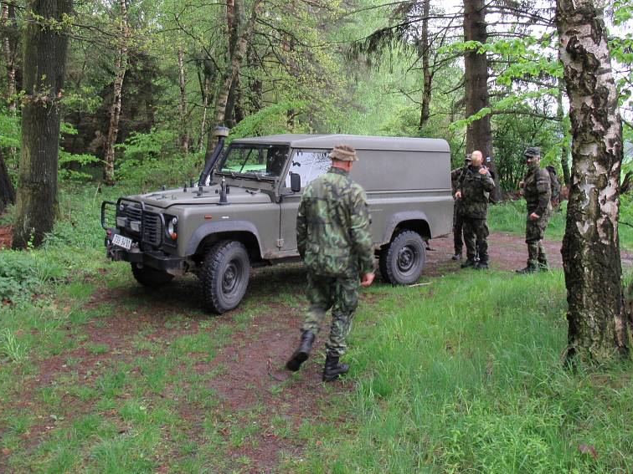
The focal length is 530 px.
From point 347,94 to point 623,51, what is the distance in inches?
604

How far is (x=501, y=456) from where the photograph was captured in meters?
2.90

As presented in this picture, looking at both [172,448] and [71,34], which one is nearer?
[172,448]

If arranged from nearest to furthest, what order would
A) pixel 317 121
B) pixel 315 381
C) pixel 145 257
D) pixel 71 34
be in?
1. pixel 315 381
2. pixel 145 257
3. pixel 71 34
4. pixel 317 121

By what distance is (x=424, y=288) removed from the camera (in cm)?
732

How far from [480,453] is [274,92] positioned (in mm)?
16409

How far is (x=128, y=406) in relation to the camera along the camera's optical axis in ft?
12.5

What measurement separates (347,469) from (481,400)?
109 cm

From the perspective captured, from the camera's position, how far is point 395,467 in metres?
3.01

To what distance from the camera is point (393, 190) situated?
24.4 ft

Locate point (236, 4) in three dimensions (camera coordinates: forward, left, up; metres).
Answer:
(13.41, 2.04, 5.94)

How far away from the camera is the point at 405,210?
24.7 ft

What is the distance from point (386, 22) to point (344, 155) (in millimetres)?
20810

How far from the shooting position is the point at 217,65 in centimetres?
1595

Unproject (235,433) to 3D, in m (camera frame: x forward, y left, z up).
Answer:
(3.53, 0.54, -1.32)

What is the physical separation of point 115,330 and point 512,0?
1245 cm

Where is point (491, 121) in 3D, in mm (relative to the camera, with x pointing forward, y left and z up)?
(16685, -5522, 3656)

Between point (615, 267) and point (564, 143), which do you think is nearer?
point (615, 267)

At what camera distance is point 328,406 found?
3934 mm

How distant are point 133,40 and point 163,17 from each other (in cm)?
699

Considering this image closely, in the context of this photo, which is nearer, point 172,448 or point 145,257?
point 172,448

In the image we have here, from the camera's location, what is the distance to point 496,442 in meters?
3.01

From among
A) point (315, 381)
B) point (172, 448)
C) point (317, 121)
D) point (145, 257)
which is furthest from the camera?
point (317, 121)
